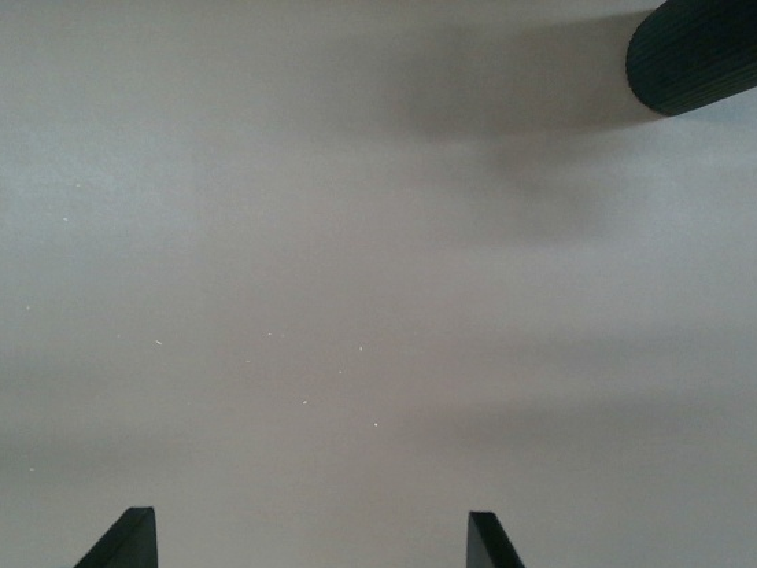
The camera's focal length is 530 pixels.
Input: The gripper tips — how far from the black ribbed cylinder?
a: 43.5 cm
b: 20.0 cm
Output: a
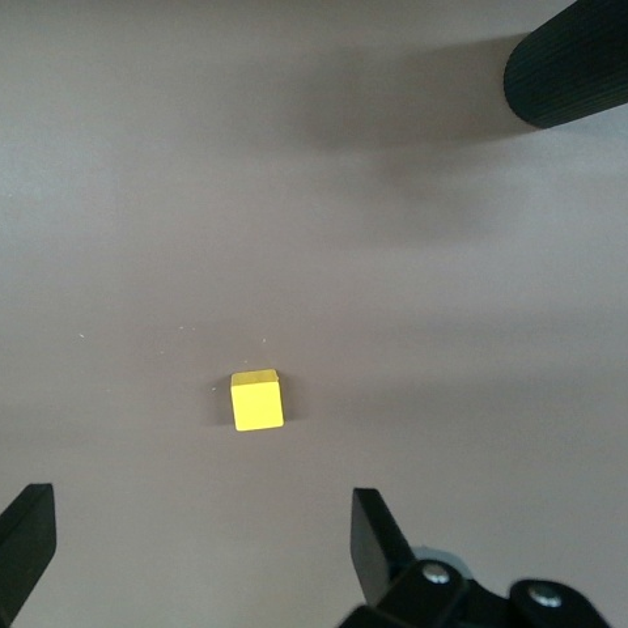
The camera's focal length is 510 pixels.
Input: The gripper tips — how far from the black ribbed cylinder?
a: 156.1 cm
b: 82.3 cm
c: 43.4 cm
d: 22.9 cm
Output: c
